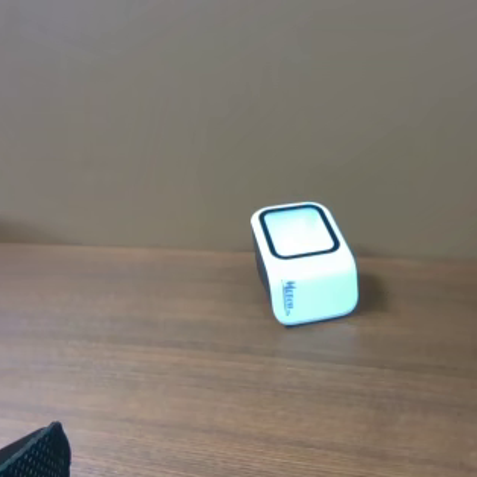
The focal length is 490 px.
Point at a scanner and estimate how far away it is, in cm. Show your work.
Pixel: (304, 262)
Edge pixels: (261, 270), (352, 252)
Size in pixels = √((352 - 261)² + (270 - 252)²) = 93 px
Physical size ≈ 9.3 cm
Distance = focal length · physical size / size in pixels = 490 · 9.3 / 93 = 49.0 cm
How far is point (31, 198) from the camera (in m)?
0.71
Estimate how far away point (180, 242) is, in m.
0.69
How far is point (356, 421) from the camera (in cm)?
36.9
